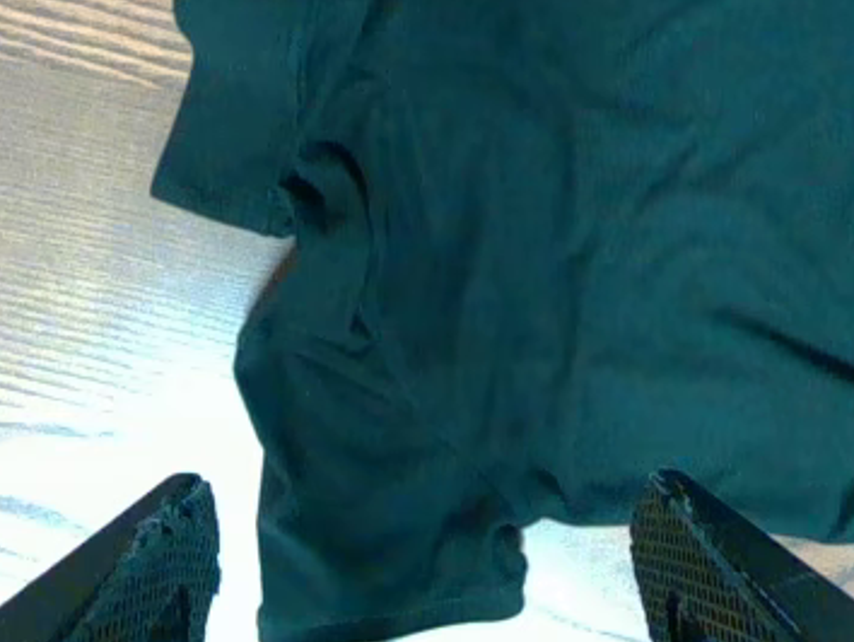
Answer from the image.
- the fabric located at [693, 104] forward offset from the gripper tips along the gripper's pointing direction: 363mm.
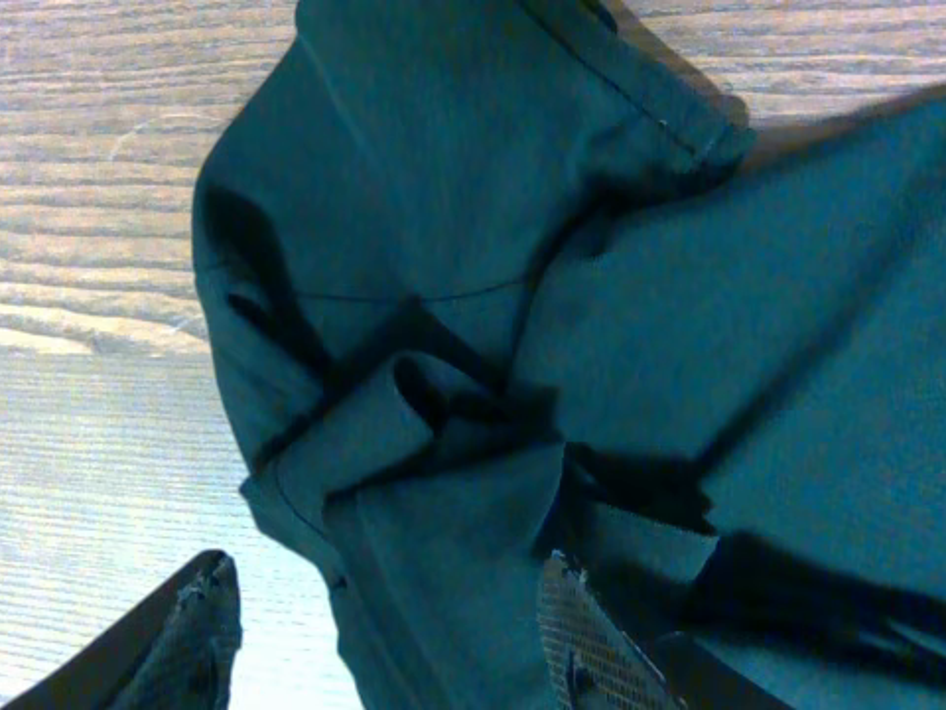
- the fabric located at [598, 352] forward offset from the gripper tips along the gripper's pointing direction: 130mm.
